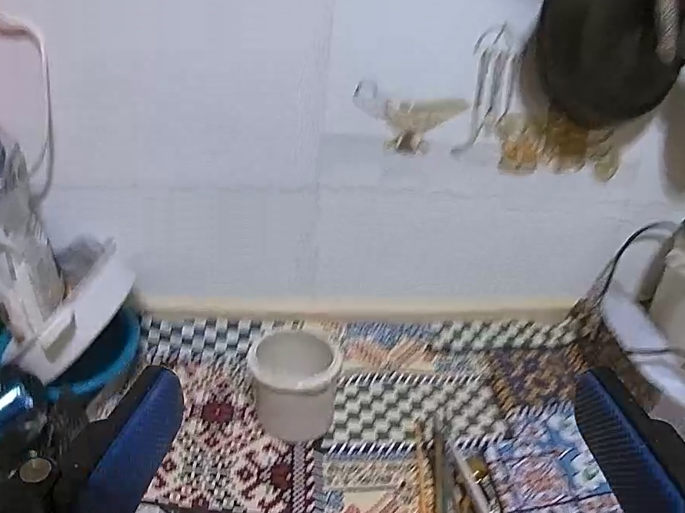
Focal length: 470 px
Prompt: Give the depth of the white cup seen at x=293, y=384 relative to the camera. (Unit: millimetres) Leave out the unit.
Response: 409

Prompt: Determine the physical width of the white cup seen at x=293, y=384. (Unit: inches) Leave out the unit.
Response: 3.2

